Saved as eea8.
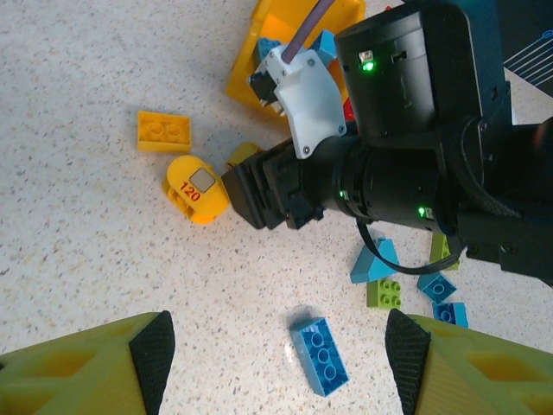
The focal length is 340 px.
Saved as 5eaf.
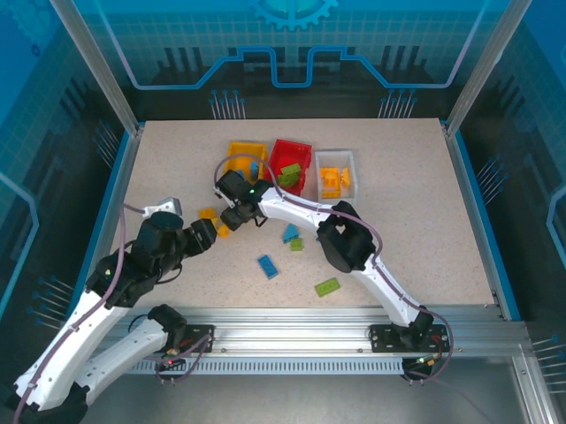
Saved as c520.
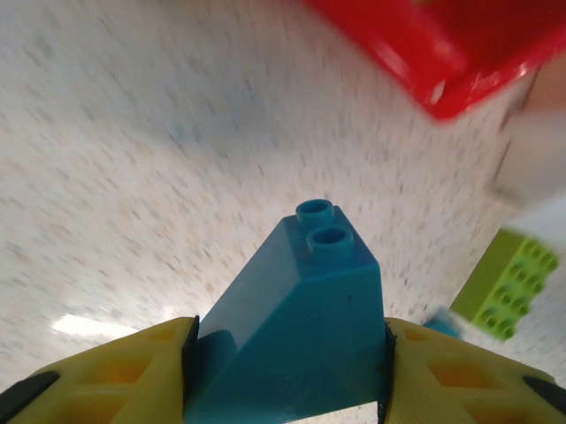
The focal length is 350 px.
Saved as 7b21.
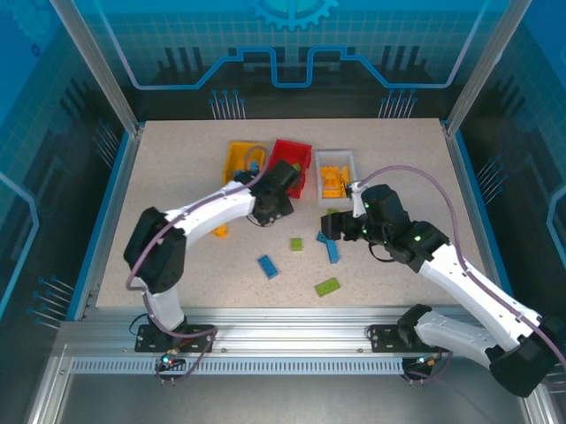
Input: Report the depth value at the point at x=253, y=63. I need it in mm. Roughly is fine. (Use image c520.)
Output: 165
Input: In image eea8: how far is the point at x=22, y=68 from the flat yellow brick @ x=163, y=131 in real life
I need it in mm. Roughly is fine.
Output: 130
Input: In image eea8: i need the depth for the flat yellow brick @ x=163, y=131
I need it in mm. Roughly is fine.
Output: 315
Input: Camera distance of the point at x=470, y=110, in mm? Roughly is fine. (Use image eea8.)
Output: 150
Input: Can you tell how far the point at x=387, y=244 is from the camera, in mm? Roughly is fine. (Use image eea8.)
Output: 377
